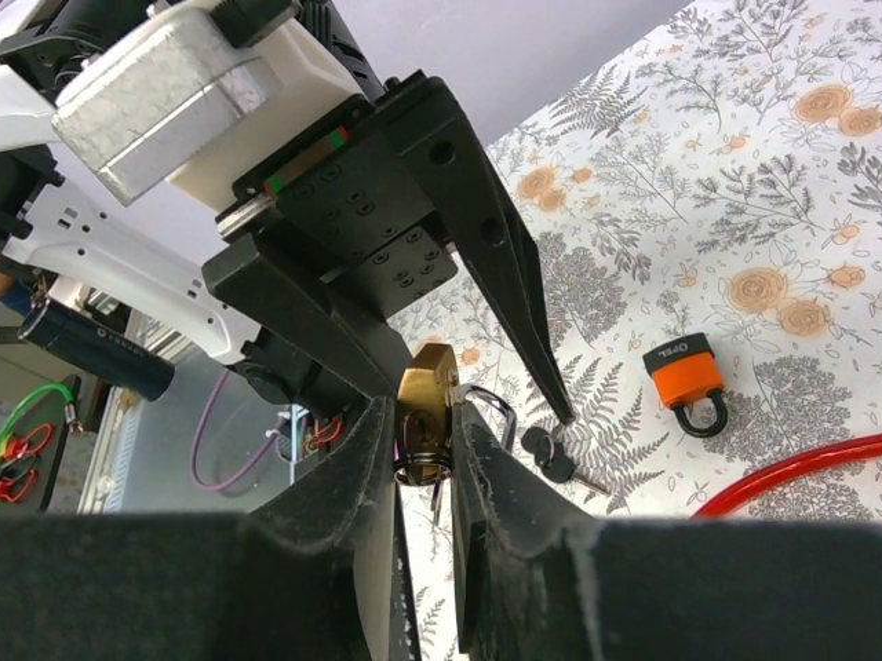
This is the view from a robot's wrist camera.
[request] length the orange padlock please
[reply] Approximately 70 millimeters.
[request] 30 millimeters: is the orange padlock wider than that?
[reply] yes
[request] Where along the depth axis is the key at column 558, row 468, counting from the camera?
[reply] Roughly 447 millimeters.
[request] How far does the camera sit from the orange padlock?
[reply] Approximately 417 millimeters.
